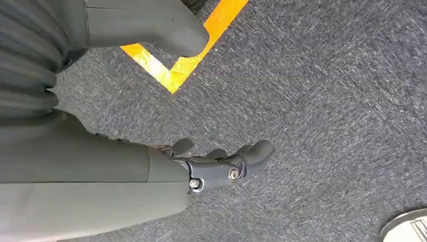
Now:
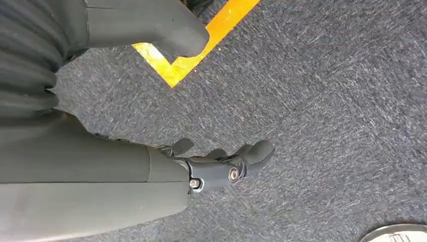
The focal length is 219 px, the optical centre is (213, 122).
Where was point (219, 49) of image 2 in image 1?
[216, 49]
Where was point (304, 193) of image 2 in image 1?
[317, 186]
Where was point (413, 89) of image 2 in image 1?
[416, 68]
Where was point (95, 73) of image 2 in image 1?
[96, 88]
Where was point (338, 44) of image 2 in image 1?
[334, 31]
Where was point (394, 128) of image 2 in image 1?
[401, 110]
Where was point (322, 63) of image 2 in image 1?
[320, 52]
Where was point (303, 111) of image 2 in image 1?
[306, 103]
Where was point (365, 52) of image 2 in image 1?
[362, 36]
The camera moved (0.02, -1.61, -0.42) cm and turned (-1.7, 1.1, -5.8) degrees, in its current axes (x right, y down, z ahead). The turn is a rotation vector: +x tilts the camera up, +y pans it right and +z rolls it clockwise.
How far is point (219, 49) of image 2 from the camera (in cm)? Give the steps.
In image 1: (216, 49)
Lens distortion: small
Corrected for the turn = (216, 49) rotated by (1.7, -1.1, 5.8) degrees = (220, 42)
Parallax in y = 42 - 49 = -7 px, too small to triangulate
Estimated depth ≈ 62.2 cm
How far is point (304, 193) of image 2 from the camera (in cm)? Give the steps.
In image 1: (317, 186)
Lens distortion: small
Corrected for the turn = (317, 186) rotated by (1.7, -1.1, 5.8) degrees = (304, 188)
Parallax in y = 188 - 193 = -5 px, too small to triangulate
Estimated depth ≈ 76.1 cm
